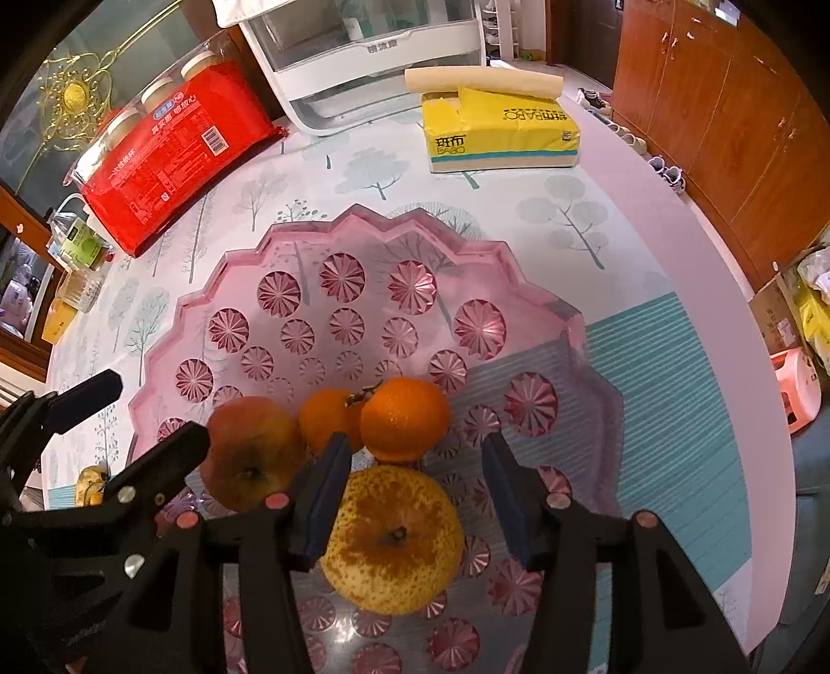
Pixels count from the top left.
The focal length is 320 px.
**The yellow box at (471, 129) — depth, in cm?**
20.3

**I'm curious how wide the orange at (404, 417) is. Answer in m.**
0.043

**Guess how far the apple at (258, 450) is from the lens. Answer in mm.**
136

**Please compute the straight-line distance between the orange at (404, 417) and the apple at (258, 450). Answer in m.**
0.075

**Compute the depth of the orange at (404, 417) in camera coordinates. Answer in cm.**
13.5

